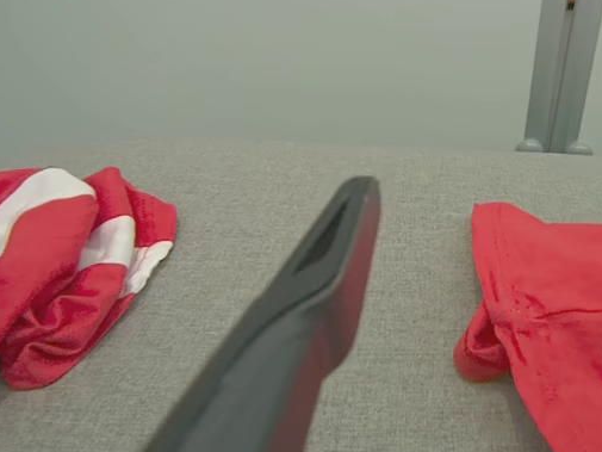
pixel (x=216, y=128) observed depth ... 32.4 in.
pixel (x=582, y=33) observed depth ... 25.7 in.
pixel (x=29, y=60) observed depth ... 32.1 in.
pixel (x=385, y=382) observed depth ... 10.2 in.
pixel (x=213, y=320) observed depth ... 12.0 in.
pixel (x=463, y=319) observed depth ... 11.1 in.
